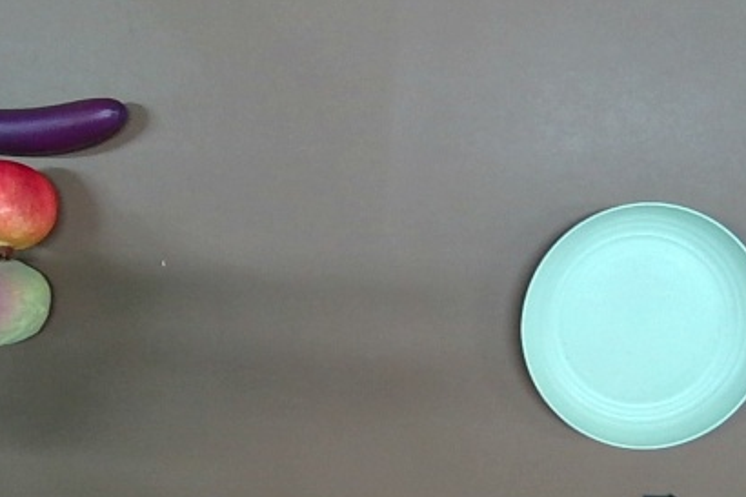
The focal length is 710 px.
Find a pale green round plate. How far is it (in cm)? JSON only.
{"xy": [648, 306], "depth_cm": 64.3}
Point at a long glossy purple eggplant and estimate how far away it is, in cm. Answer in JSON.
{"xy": [66, 128], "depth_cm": 61.6}
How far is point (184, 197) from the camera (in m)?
0.651
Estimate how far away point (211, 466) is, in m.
0.675
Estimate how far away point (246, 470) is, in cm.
67.5
